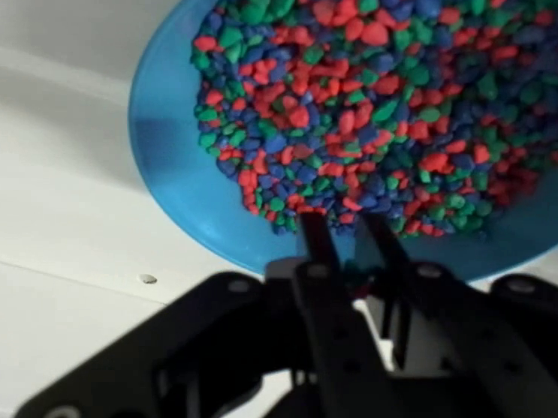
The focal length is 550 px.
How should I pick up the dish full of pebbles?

Hold it by the rim with a steady grip and keep it level so the pebbles don't spill.

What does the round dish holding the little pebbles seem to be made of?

Probably plastic

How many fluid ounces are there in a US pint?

There are 16 US fluid ounces in a US pint.

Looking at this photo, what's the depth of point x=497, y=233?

24.7 centimeters

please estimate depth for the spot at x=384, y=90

20.8 centimeters

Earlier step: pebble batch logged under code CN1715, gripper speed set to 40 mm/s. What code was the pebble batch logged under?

CN1715

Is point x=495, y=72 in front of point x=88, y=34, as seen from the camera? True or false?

true

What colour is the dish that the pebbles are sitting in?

Blue

